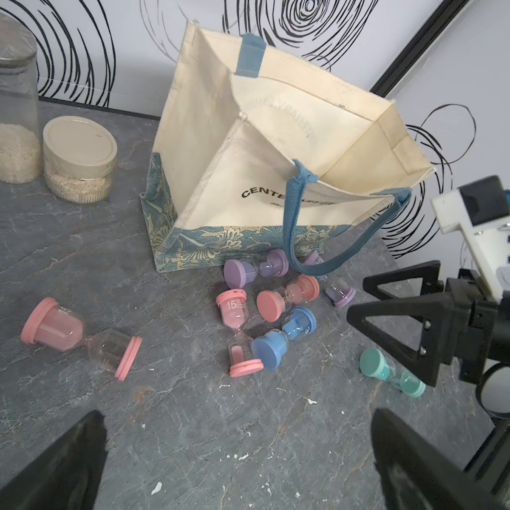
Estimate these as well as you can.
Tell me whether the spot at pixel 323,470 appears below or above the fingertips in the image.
Below
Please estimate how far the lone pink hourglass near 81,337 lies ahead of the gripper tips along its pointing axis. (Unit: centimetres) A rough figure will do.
18 centimetres
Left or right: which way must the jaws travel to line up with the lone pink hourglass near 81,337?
Left
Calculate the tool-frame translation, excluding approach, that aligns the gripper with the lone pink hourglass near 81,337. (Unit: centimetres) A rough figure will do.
17 centimetres to the left, then 12 centimetres down
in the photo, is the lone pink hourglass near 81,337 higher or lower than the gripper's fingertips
Higher
